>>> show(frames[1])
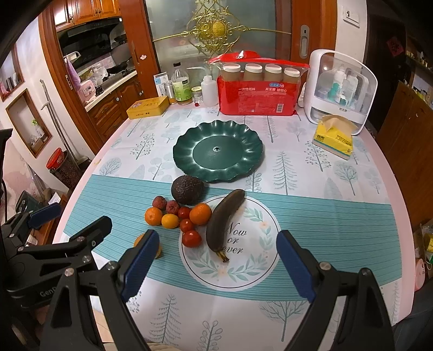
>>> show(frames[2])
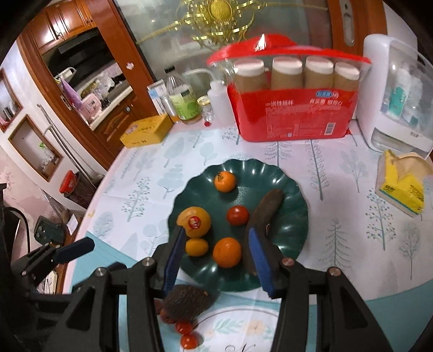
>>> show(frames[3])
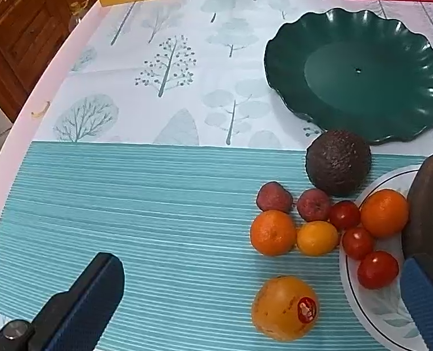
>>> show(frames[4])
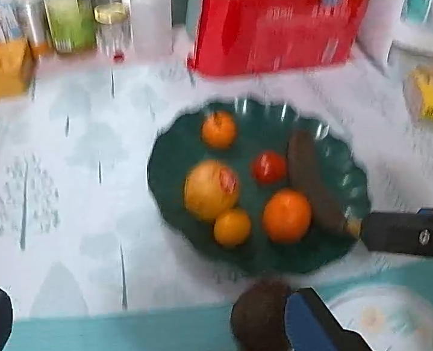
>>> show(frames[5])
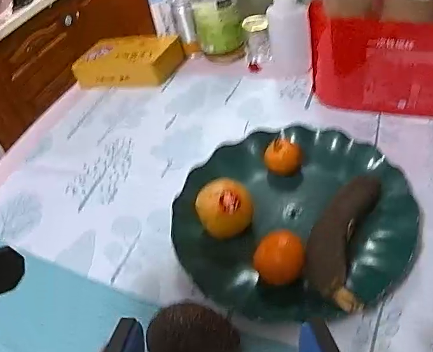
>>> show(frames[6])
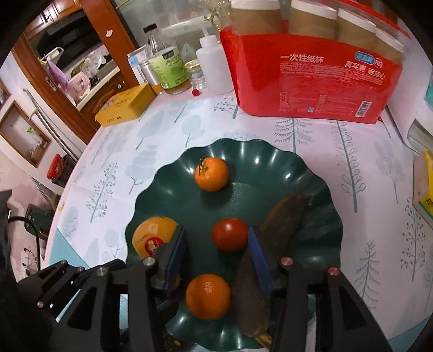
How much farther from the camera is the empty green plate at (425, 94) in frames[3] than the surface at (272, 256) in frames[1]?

81 millimeters

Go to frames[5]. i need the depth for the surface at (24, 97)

about 1351 millimeters

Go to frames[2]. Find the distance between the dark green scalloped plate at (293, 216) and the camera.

about 239 millimeters

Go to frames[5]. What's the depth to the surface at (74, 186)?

about 484 millimeters

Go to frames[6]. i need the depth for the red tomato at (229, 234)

about 144 millimeters

